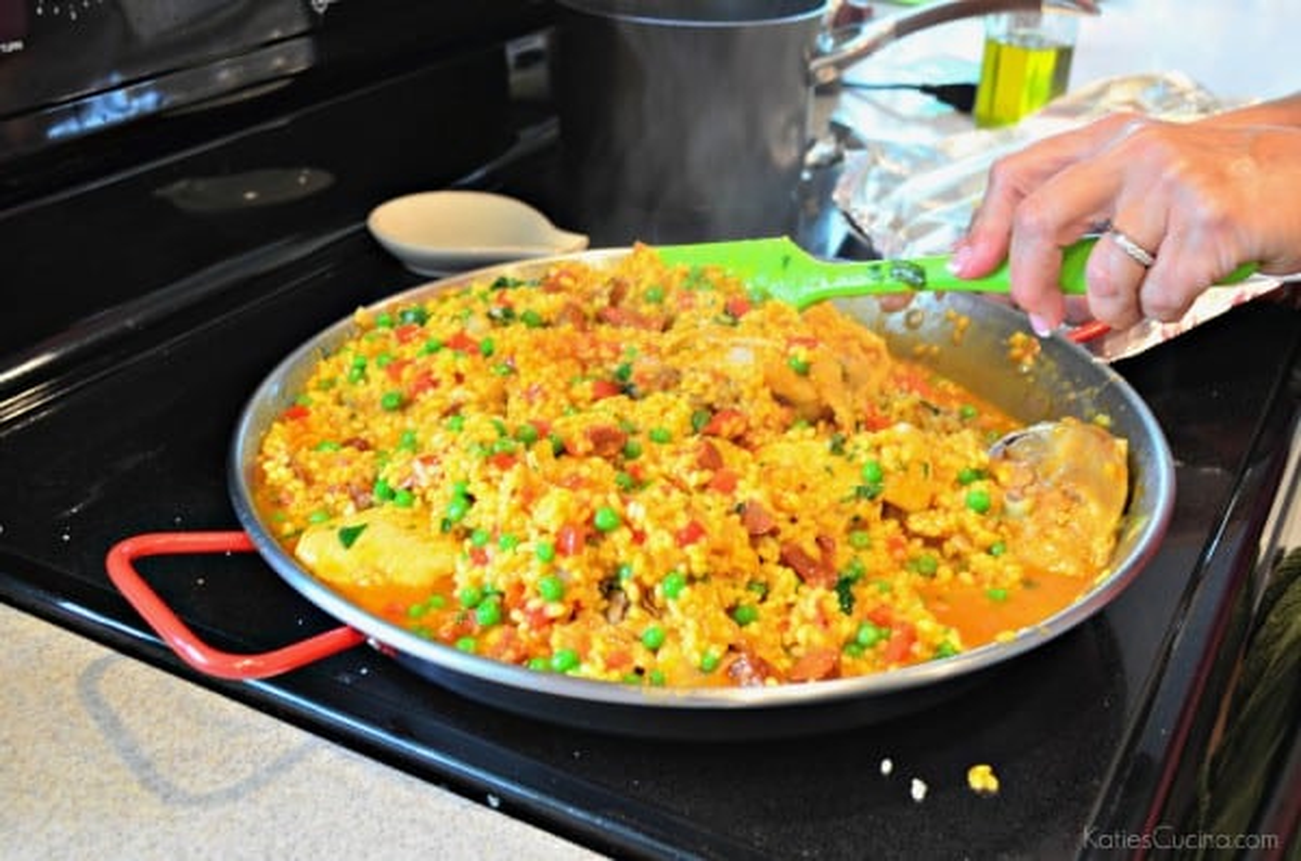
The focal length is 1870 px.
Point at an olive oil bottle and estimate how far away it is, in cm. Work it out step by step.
Pixel: (1020, 72)
Edges: (976, 124), (1072, 33)
Apparent size = √((1072 - 976)² + (124 - 33)²) = 132 px
Physical size ≈ 8.3 cm
Depth = focal length · physical size / apparent size = 1870 · 8.3 / 132 = 117.6 cm
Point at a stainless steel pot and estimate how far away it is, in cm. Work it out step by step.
Pixel: (707, 710)
Edges: (152, 623), (1167, 484)
Apparent size = √((1167 - 152)² + (623 - 484)²) = 1024 px
Physical size ≈ 37.5 cm
Depth = focal length · physical size / apparent size = 1870 · 37.5 / 1024 = 68.5 cm
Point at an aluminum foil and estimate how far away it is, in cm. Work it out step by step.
Pixel: (955, 178)
Edges: (842, 178), (1276, 283)
Apparent size = √((1276 - 842)² + (283 - 178)²) = 447 px
Physical size ≈ 25.1 cm
Depth = focal length · physical size / apparent size = 1870 · 25.1 / 447 = 105.0 cm
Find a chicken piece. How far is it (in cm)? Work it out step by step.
Pixel: (378, 551)
Edges: (295, 547), (456, 556)
Apparent size = √((456 - 295)² + (556 - 547)²) = 161 px
Physical size ≈ 6.4 cm
Depth = focal length · physical size / apparent size = 1870 · 6.4 / 161 = 74.3 cm
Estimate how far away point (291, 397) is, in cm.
84.0
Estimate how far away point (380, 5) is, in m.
0.99
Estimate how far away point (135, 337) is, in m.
0.91
